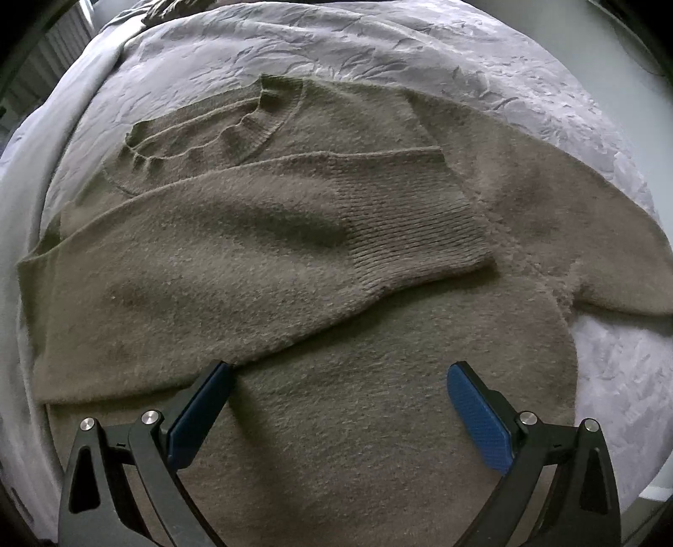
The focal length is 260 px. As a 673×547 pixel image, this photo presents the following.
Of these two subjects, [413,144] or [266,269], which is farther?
[413,144]

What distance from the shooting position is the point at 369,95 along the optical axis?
163 millimetres

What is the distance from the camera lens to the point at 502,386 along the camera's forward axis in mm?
115

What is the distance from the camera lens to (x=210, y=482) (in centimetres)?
9.5

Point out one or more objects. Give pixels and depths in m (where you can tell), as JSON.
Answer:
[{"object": "brown-grey knit sweater", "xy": [336, 420], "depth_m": 0.115}, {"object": "pale quilted bed", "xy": [378, 54]}]

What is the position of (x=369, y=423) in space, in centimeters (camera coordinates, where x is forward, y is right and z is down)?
(11.4, 1.6, 6.9)

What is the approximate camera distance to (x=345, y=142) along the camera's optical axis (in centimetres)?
15.7

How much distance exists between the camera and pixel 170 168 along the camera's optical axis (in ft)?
0.50

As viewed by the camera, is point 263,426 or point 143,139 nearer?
point 263,426

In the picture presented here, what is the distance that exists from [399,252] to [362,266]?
0.071 feet

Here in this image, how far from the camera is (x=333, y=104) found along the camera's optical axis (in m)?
0.17

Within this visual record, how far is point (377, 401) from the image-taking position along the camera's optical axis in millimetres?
118

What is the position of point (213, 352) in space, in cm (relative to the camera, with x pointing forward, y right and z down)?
(11.7, -6.3, 3.5)

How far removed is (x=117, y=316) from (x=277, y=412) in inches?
4.29

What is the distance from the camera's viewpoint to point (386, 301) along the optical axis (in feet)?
0.43

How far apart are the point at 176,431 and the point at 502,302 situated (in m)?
0.17

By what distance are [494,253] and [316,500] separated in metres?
0.17
